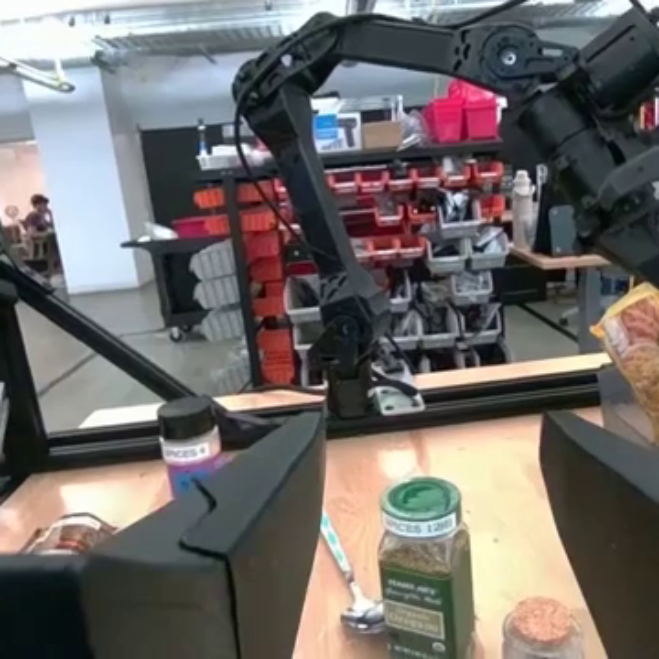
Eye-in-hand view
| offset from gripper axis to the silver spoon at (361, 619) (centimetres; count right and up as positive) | (-2.0, -24.8) |
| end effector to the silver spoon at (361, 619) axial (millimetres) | 193 |
